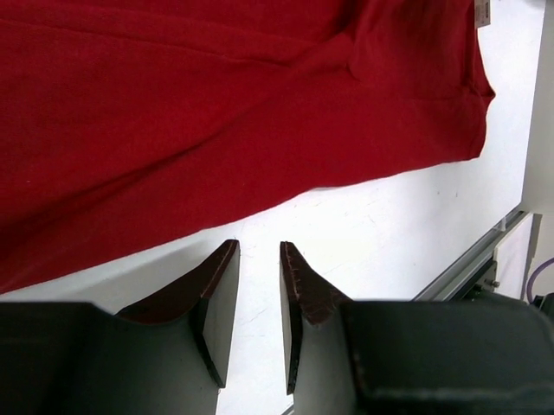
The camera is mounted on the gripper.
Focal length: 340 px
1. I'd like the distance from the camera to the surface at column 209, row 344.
Depth: 8.7cm.
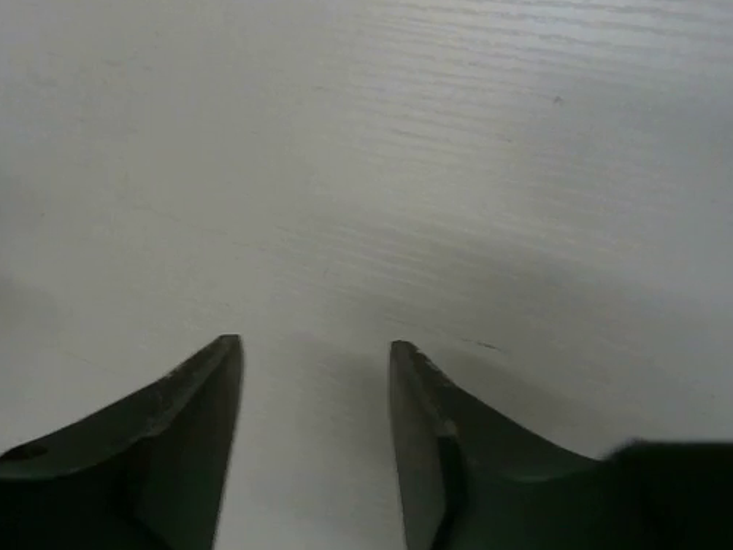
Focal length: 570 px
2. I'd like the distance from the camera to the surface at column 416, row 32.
Depth: 18.1cm.
